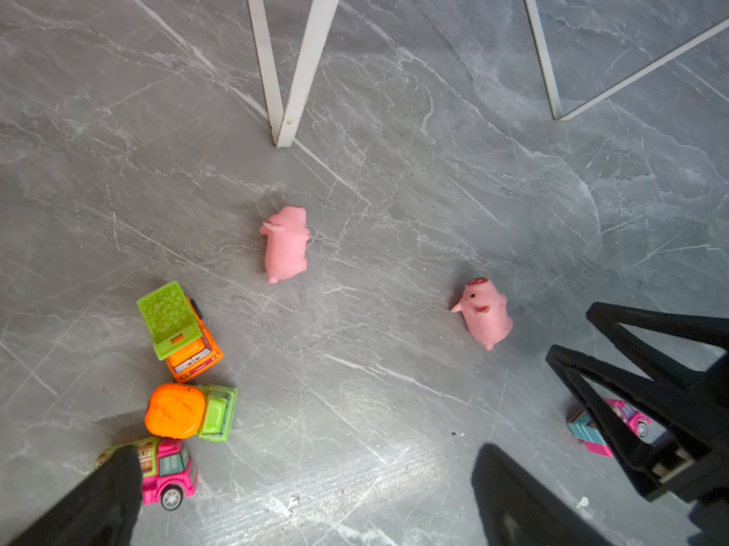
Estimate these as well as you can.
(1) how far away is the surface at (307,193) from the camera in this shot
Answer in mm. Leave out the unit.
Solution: 251
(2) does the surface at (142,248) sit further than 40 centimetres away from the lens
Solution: Nope
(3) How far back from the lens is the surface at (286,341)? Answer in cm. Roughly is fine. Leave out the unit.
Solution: 23
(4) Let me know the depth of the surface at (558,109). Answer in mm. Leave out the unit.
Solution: 368
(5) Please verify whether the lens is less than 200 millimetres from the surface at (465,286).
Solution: Nope
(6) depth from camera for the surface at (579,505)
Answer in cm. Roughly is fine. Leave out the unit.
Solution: 31
